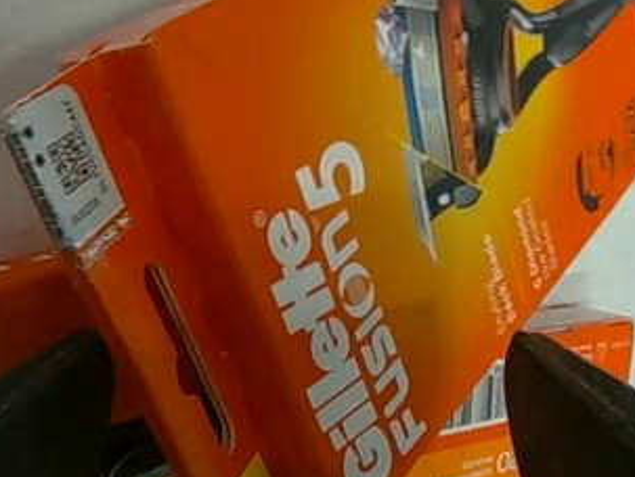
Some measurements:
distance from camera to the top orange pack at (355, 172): 15 cm
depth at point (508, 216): 19 cm
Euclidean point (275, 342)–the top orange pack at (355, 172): 4 cm
